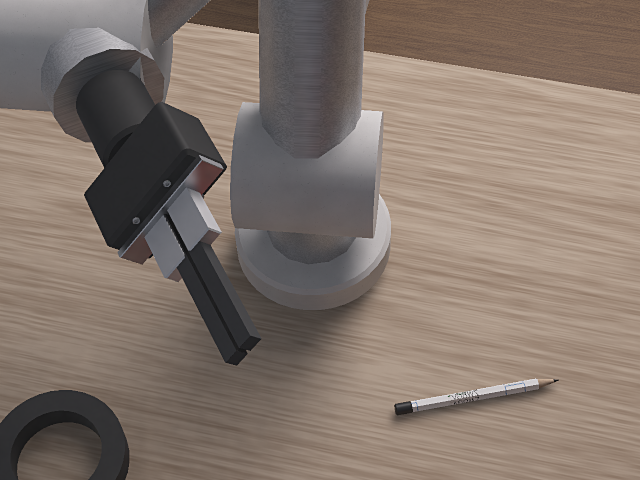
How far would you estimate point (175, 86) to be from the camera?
125.8 centimetres

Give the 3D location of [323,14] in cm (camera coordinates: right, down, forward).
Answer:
(0.3, -17.1, 92.5)

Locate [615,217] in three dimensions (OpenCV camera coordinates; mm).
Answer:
(279, -21, 1155)

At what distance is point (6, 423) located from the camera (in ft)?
3.383

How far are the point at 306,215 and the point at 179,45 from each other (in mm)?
361

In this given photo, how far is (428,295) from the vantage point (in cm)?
111.5

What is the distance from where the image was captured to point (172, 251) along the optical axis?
783 mm

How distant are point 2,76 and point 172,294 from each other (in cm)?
30.4

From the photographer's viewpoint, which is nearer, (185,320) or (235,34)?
(185,320)

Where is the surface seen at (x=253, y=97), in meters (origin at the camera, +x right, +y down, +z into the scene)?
(-0.068, -0.145, 1.247)

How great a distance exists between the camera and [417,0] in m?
2.346

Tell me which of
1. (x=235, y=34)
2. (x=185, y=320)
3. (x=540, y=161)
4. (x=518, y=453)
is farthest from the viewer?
(x=235, y=34)

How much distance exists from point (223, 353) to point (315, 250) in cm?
35.7

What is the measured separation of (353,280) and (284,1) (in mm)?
276

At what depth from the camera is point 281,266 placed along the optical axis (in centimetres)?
109.5

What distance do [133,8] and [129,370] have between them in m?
0.353

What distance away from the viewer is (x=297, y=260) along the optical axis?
1.096 meters

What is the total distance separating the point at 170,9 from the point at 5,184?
382mm

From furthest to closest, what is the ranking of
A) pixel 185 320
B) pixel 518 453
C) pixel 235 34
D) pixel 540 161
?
pixel 235 34
pixel 540 161
pixel 185 320
pixel 518 453

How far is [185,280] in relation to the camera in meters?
0.769

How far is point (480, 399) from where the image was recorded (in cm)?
105.1

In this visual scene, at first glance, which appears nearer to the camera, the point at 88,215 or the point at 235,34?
the point at 88,215

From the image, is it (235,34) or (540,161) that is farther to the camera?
(235,34)
